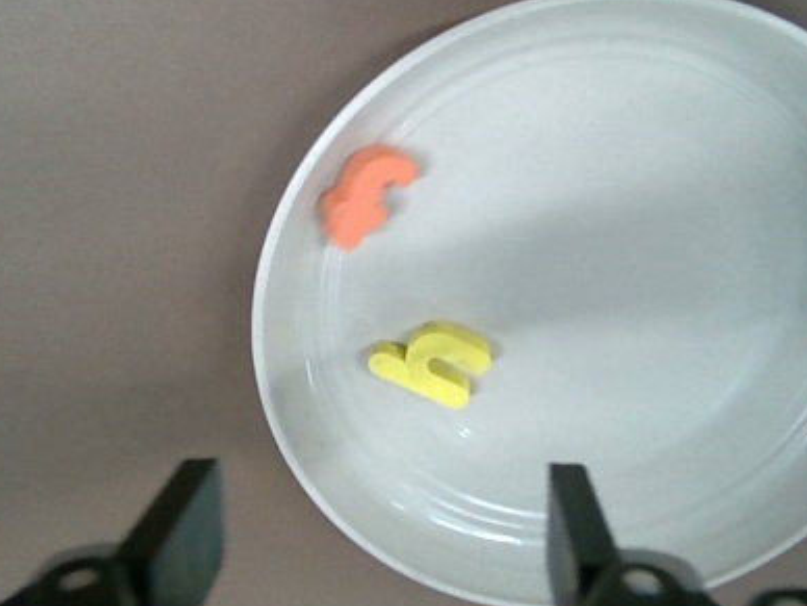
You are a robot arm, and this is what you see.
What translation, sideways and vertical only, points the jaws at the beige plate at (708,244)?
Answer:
Right: 91 millimeters, then up: 39 millimeters
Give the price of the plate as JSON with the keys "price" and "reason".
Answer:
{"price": null, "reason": "The price can't be told from the photo."}
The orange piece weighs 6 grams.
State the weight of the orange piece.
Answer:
The orange piece weighs 6 grams.
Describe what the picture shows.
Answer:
Two foam-like letter shapes, one orange and one yellow, lie on a round white plate on a grey-brown surface, with two dark gripper fingers at the bottom edge.
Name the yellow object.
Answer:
a letter h
